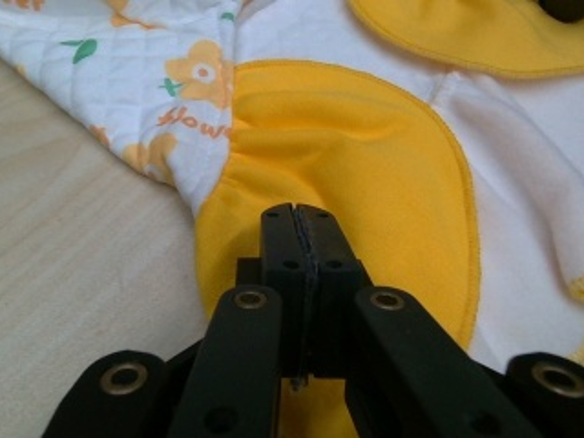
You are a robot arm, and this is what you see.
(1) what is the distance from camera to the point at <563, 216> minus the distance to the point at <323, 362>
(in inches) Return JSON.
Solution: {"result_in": 2.5}
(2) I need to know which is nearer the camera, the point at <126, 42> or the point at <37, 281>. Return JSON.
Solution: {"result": "point at <37, 281>"}
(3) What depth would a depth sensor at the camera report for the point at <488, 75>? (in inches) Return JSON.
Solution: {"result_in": 6.4}
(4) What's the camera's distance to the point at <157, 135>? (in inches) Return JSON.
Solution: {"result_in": 4.9}
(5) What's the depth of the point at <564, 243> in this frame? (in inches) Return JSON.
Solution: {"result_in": 5.3}
